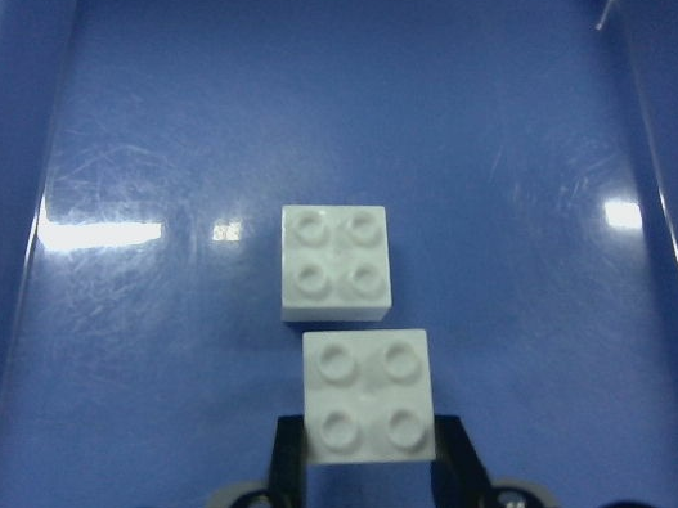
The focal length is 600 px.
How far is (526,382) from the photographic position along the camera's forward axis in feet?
0.63

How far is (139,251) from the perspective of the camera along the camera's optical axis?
19.2 centimetres

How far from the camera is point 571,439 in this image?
18.7cm

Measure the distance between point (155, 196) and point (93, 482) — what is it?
3.52 inches

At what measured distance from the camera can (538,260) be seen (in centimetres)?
20.5

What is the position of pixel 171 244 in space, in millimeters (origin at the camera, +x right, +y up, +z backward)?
(-54, 3, -194)

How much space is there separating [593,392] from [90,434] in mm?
154

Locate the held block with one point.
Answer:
(369, 396)

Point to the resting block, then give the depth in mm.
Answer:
(336, 261), 176 mm

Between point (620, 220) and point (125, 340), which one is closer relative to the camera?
point (125, 340)

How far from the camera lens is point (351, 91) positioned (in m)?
0.22

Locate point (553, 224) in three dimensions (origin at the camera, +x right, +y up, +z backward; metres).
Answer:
(0.075, 0.010, -0.210)

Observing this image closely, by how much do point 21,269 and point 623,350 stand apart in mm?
194

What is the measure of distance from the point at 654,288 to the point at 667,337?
17 millimetres

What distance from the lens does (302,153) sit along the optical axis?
0.687 feet

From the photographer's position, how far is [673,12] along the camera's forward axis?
0.738ft

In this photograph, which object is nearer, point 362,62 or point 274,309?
point 274,309

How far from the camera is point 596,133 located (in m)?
0.23
